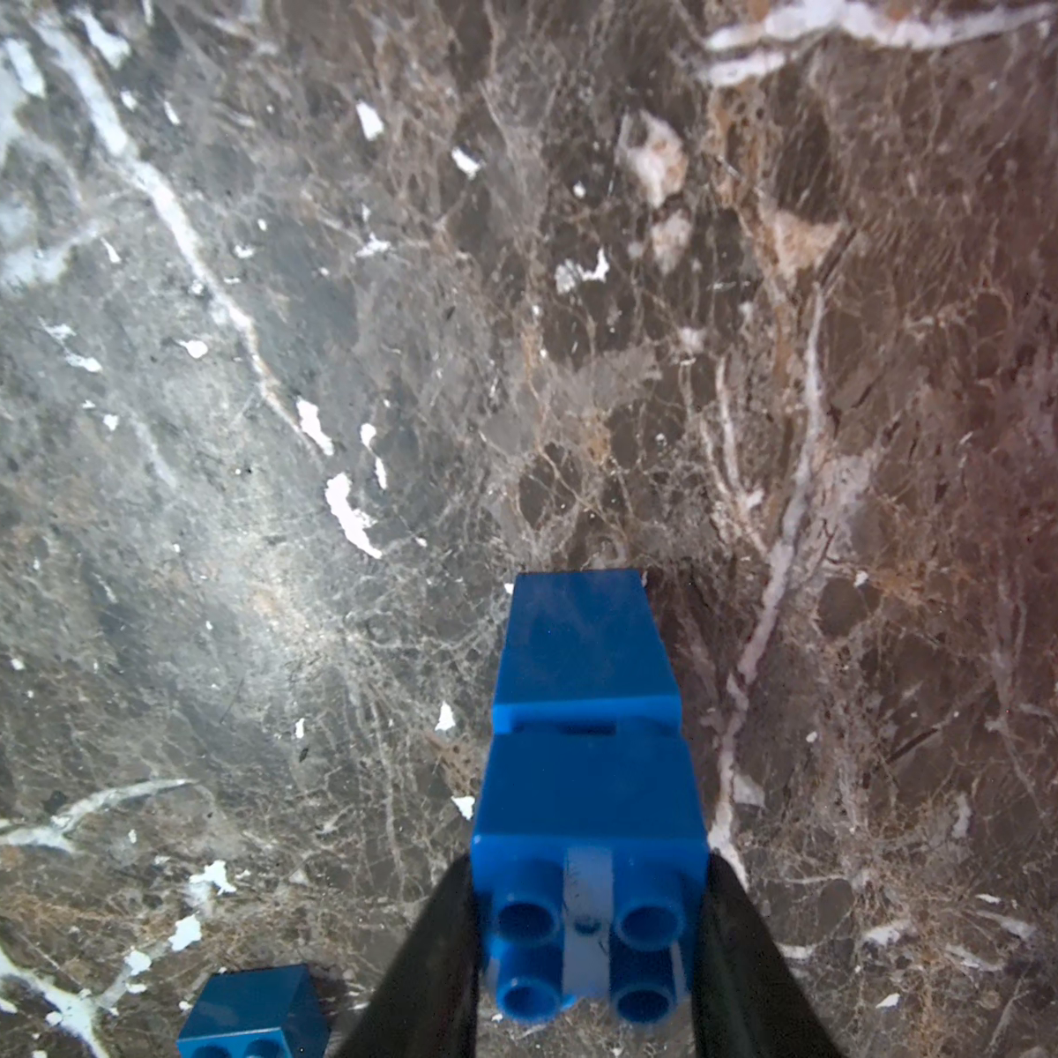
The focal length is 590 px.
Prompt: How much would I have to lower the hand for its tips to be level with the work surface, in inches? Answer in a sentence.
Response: The tips are 2.7 in up.

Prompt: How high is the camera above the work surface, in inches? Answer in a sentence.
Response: The camera is at 5.6 in.

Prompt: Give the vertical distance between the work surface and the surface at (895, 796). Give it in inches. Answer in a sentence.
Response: It's 0.0 in up.

